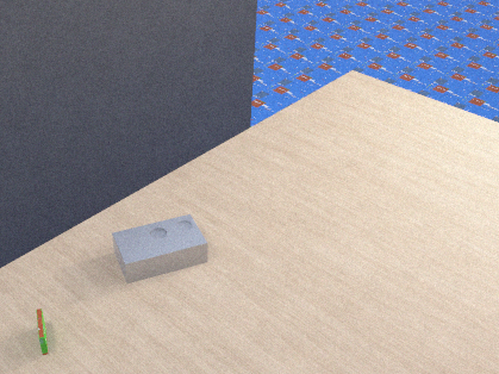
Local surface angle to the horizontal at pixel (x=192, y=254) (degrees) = 89
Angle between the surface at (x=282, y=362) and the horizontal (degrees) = 0
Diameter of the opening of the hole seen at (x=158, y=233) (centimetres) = 3
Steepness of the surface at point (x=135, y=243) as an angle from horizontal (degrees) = 0
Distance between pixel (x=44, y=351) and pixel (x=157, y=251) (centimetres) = 23
